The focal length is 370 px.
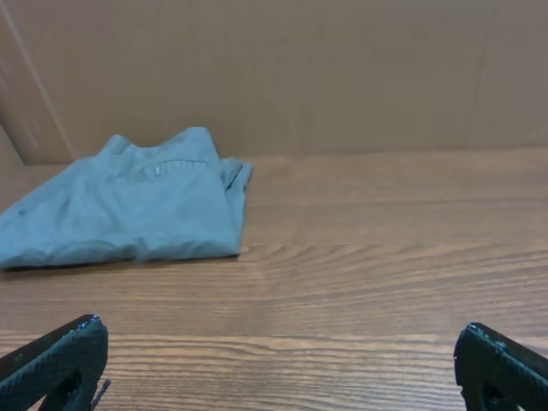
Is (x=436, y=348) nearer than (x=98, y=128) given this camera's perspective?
Yes

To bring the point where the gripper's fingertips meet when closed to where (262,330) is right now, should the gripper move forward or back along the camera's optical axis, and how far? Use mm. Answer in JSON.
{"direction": "forward", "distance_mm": 212}

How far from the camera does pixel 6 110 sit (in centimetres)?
62.5

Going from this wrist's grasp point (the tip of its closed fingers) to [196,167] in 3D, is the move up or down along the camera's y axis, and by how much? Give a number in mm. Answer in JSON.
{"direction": "up", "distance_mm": 84}

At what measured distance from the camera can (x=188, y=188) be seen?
45.5 centimetres

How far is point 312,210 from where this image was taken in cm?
45.9

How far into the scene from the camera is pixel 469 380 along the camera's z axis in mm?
88

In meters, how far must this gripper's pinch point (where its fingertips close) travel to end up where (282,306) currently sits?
0.239

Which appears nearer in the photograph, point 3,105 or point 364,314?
point 364,314

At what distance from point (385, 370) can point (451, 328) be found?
0.070m

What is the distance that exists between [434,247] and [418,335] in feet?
0.396

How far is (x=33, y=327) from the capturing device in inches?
13.11

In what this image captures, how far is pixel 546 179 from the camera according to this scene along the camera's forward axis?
0.475 meters

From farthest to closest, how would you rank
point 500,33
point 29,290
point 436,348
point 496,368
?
point 500,33, point 29,290, point 436,348, point 496,368

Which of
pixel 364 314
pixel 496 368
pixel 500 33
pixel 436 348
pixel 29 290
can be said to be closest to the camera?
pixel 496 368

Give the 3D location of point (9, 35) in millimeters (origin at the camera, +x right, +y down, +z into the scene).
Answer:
(-388, -249, 550)

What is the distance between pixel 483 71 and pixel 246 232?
1.327ft

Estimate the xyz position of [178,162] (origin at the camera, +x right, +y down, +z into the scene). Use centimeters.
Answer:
(-12.7, -5.7, 49.9)

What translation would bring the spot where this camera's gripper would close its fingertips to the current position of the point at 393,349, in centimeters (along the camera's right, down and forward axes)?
(8.9, 7.6, 18.4)

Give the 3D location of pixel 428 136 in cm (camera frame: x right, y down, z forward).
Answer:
(24.2, -10.8, 57.1)

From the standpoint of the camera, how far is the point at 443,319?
299 millimetres

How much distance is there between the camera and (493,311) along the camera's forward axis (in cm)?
30.1

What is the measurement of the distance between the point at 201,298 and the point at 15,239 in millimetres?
211

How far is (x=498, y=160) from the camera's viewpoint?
536 millimetres

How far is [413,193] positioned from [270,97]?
25.3 cm

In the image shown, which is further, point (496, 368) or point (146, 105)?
point (146, 105)
